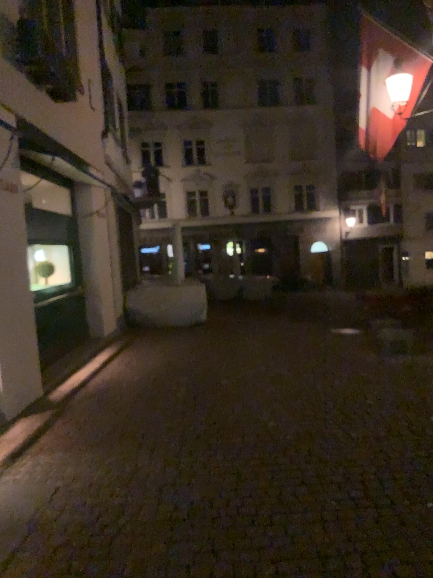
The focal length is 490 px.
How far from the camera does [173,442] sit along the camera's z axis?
394 cm

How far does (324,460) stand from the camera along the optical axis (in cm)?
346

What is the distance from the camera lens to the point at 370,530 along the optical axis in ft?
8.45

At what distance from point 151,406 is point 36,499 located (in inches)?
74.0

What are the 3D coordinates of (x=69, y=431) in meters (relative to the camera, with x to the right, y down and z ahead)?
(-1.25, 1.28, 4.20)

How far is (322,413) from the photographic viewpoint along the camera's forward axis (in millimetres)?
4480

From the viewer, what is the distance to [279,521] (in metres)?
2.71

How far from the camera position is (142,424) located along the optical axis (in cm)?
437

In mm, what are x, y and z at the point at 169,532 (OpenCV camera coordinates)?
(-254, 1366, 2668)

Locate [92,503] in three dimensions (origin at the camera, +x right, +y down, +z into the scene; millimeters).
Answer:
(-755, 1353, 2992)

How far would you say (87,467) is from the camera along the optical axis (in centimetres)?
350

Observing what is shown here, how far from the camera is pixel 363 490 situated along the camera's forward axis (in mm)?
3014

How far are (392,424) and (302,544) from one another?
196 centimetres

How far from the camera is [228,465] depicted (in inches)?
137
